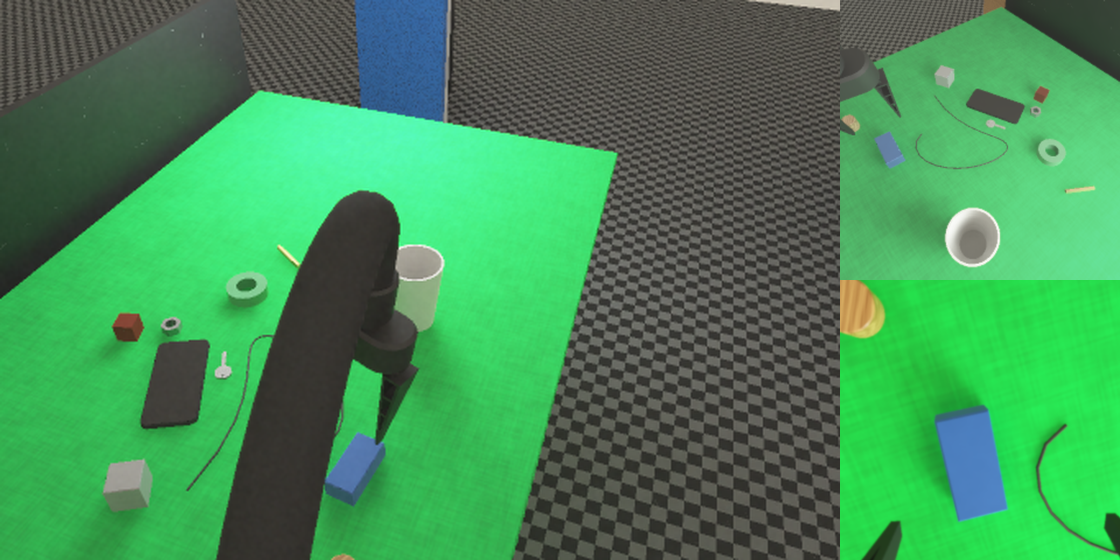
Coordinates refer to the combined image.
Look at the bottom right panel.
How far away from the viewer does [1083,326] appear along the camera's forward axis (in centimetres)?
21.9

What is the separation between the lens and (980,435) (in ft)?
0.648

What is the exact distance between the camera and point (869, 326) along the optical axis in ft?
0.580

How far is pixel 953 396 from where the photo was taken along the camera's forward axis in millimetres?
217

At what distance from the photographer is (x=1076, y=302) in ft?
0.705

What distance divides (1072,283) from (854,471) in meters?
0.221

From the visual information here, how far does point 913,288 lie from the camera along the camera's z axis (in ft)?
0.655

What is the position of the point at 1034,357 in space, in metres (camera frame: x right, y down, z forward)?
(0.043, -0.049, 0.219)

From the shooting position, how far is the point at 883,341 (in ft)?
0.669

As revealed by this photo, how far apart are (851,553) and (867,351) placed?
16.3 cm

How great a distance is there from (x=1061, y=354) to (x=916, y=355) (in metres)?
0.112

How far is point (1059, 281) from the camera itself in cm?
21.0

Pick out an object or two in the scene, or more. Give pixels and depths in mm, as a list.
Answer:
- cylinder (850, 307): 170 mm
- block (971, 461): 201 mm

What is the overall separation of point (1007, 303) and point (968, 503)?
0.150 m

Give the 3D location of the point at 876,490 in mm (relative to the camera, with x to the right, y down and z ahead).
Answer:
(-82, 56, 224)
